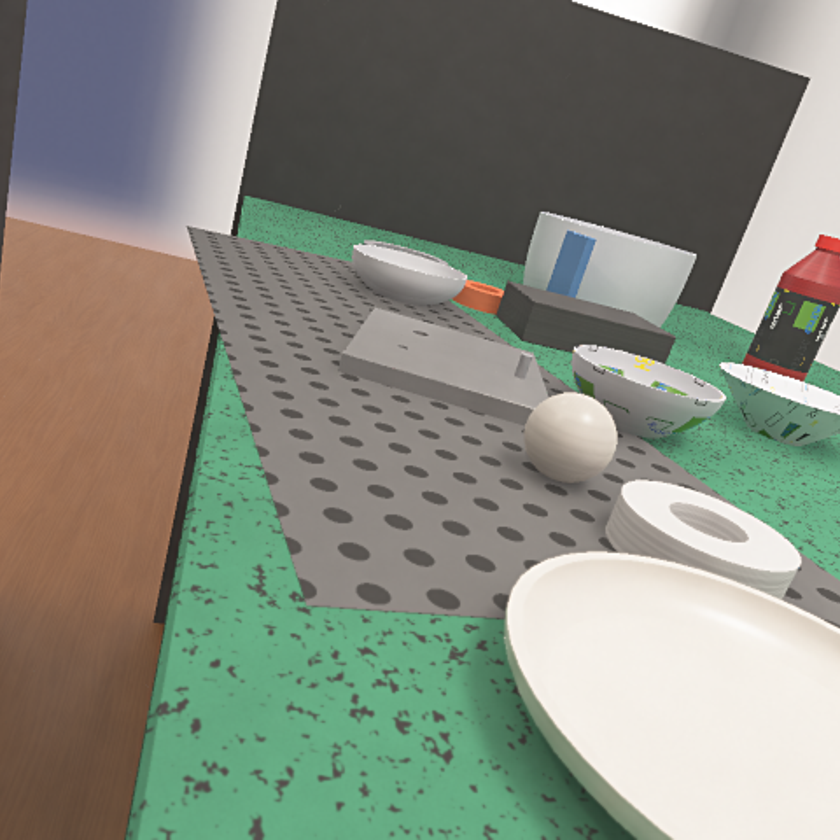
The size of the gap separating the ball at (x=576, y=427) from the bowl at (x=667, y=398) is 8.7 centimeters.
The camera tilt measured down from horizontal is 18°.
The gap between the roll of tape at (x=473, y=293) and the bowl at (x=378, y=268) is 2.8 centimeters.
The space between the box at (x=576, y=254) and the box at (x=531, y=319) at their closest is 6.1 centimeters.
